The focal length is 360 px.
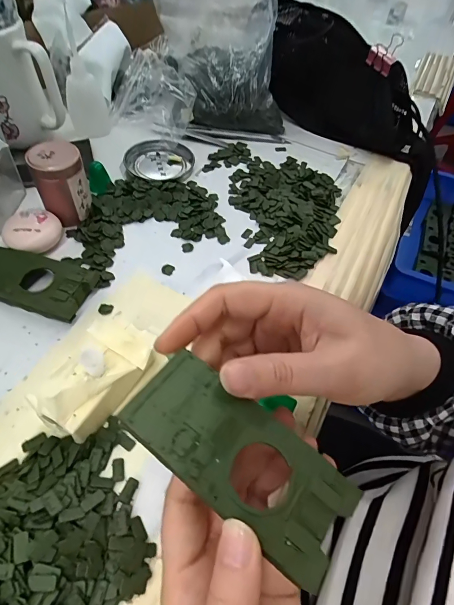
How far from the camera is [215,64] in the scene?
44.5cm

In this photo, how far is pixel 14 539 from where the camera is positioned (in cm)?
19.1

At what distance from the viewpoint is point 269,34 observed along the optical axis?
1.457 feet

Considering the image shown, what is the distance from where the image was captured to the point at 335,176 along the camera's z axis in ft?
1.453

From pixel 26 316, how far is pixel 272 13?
452 mm

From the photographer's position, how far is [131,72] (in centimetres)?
47.3

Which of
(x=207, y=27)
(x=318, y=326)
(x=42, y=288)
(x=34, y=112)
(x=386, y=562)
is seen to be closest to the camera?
(x=318, y=326)

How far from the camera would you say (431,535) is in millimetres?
205

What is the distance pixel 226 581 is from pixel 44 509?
0.410 feet

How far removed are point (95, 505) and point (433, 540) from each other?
7.61 inches

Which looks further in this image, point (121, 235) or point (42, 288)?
point (121, 235)

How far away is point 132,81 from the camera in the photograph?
47.4 cm

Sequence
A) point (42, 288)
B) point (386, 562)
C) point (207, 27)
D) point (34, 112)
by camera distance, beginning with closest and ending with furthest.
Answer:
point (386, 562) < point (42, 288) < point (34, 112) < point (207, 27)

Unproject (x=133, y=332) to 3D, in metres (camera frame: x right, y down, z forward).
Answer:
(-0.066, 0.021, 0.256)

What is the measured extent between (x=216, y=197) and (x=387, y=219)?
0.616ft

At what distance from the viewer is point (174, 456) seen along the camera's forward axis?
0.505ft

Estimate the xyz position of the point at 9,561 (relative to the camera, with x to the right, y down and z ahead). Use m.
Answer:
(-0.112, 0.133, 0.186)

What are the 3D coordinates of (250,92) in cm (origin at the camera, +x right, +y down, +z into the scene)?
(3.0, -26.0, 45.3)

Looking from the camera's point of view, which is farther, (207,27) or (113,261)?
(207,27)

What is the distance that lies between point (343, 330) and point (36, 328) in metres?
0.236

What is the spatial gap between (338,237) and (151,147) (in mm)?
251

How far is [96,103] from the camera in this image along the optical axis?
1.437ft

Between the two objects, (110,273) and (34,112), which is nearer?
(110,273)
